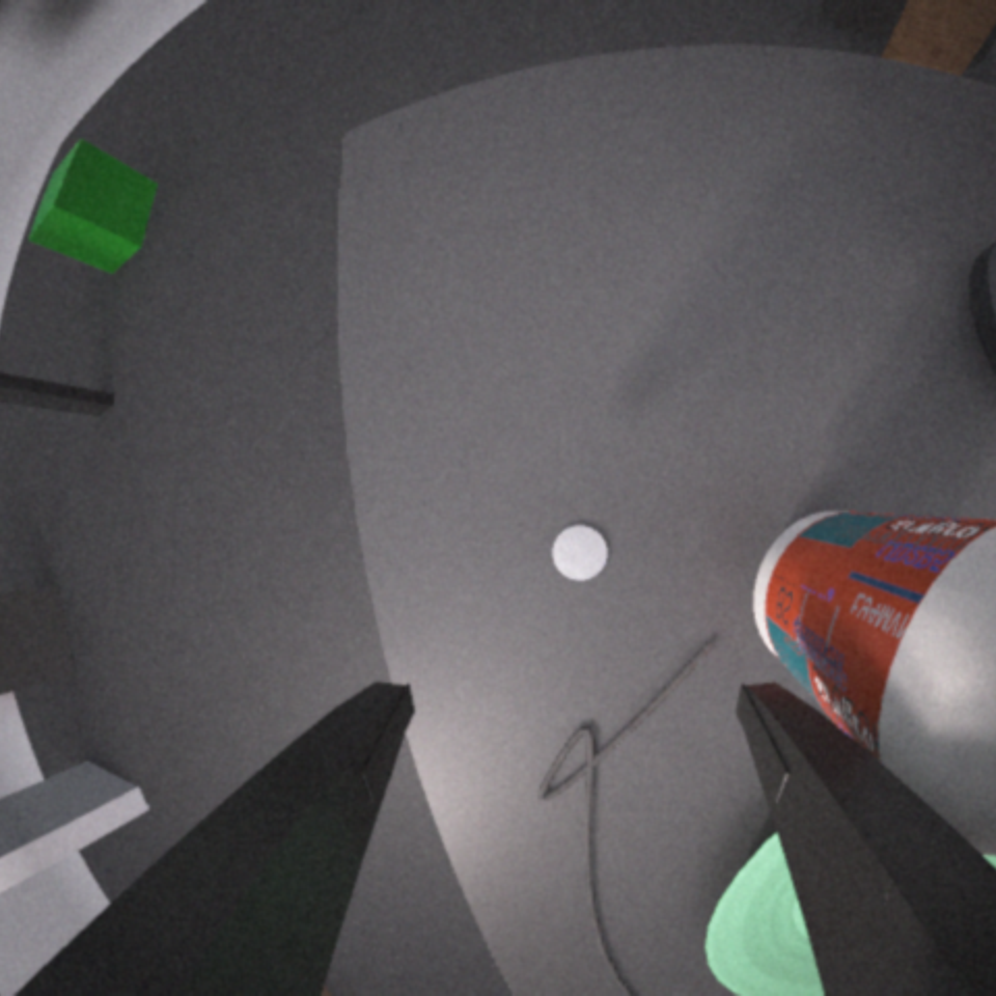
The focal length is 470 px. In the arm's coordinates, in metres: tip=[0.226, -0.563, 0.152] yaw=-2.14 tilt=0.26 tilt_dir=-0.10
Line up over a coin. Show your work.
Coin: at (579, 552)
Spot straight below the gripper: (598, 625)
Error right in the picture ≈ -0.006 m
Error up in the picture ≈ 0.028 m
Picture right, in the arm's axes = (cos(yaw), sin(yaw)) = (cos(-2.14), sin(-2.14)) = (-0.539, -0.842)
Picture up, in the arm's axes = (-sin(yaw), cos(yaw)) = (0.842, -0.539)
Move = error right * picture right + error up * picture up = -0.006 * (-0.539, -0.842) + 0.028 * (0.842, -0.539) = (0.027, -0.010) m
Target = tip + move = (0.226, -0.563) + (0.027, -0.010) = (0.253, -0.573) m
Length of the move = sqrt(0.027^2 + (-0.010)^2) = 0.029 m
Lined up before the move (within 0.02 m)? 0.029 >= 0.02, so no
